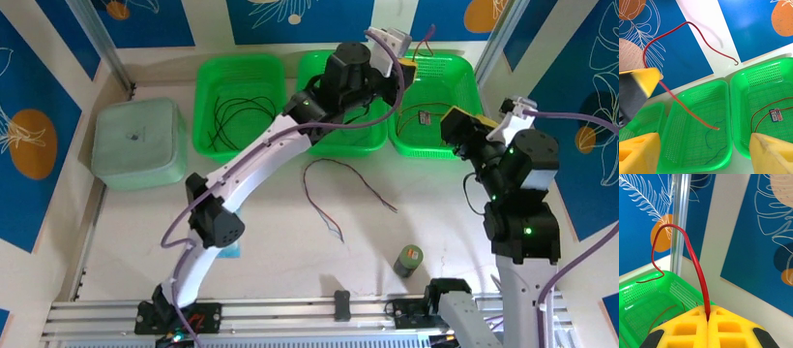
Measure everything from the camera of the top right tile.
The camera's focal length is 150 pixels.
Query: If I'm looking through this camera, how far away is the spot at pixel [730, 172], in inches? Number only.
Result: 18.4
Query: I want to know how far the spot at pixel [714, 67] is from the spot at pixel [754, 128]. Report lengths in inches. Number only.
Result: 11.4
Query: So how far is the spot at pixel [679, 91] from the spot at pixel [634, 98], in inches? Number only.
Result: 22.3
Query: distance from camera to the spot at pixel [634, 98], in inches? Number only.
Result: 6.9
